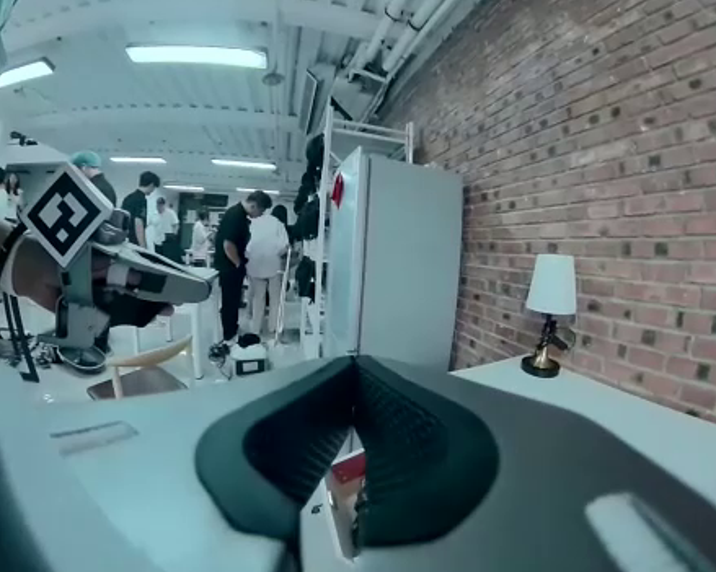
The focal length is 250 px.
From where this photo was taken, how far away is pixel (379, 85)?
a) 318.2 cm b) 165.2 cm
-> b
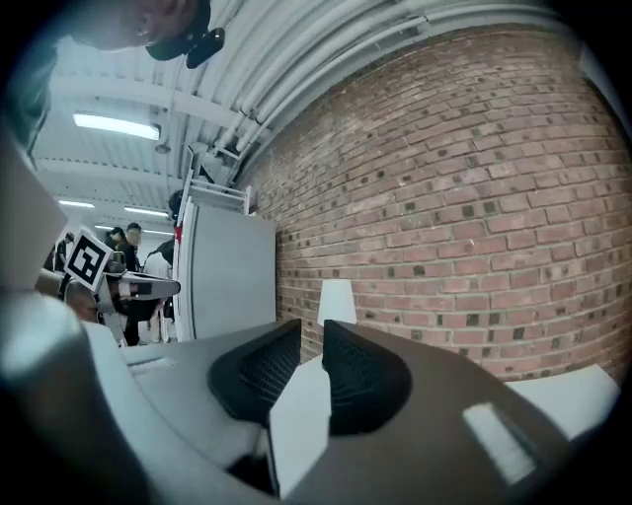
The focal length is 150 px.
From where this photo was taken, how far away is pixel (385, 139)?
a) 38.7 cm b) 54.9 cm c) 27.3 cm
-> b
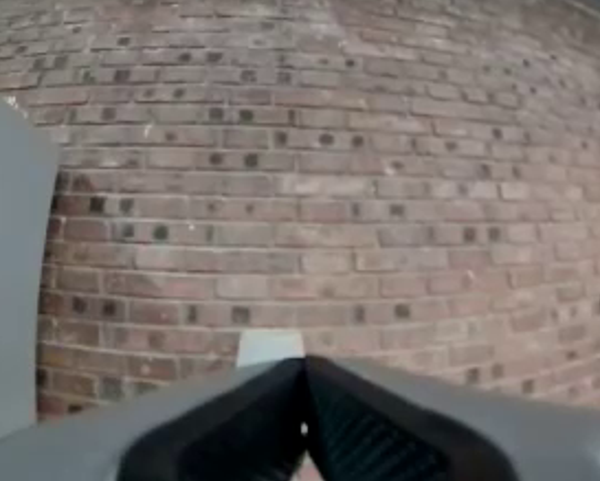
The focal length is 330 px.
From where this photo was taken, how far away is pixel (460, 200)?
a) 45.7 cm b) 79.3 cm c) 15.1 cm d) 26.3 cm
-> b
